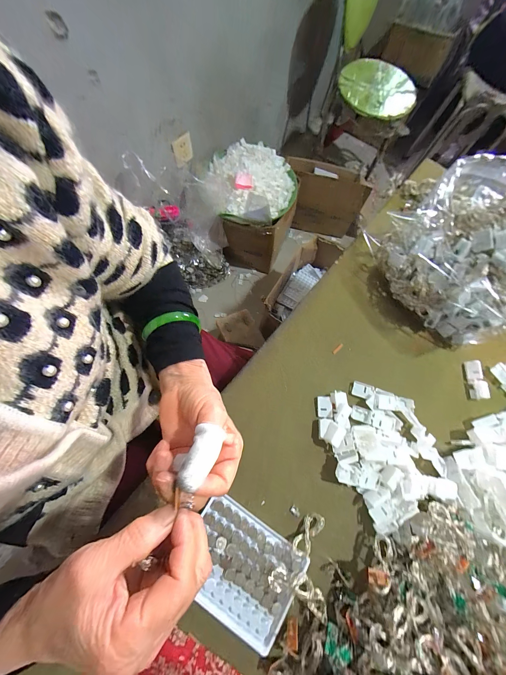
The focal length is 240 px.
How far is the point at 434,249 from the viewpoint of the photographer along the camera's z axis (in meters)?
0.354

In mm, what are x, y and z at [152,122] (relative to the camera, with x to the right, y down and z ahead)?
(-312, -671, 745)

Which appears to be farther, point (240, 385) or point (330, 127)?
point (330, 127)

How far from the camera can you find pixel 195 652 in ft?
0.783

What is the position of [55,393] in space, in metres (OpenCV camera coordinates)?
(-0.150, 0.042, 0.182)

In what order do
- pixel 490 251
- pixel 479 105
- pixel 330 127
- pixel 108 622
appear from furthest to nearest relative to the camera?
pixel 330 127 → pixel 479 105 → pixel 490 251 → pixel 108 622

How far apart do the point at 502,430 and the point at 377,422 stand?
0.171 meters

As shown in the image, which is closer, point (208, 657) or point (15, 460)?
point (15, 460)

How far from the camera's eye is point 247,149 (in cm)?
96.7

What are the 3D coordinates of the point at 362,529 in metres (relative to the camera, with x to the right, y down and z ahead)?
(0.133, 0.233, 0.290)

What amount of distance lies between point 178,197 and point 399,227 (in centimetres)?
81.4

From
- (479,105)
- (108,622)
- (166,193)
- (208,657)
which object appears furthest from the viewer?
(479,105)

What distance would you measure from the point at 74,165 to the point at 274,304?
83.7cm

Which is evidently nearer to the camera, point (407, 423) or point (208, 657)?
point (208, 657)

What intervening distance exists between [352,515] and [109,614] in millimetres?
263

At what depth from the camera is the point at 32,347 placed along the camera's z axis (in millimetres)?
164

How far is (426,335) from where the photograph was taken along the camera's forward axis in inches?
14.91

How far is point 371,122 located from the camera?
1155 mm

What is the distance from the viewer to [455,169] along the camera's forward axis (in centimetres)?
29.8

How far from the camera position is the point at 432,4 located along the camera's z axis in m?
0.987

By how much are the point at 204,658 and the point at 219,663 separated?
16mm

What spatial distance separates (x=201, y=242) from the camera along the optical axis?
937mm

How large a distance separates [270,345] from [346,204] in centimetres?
107.2
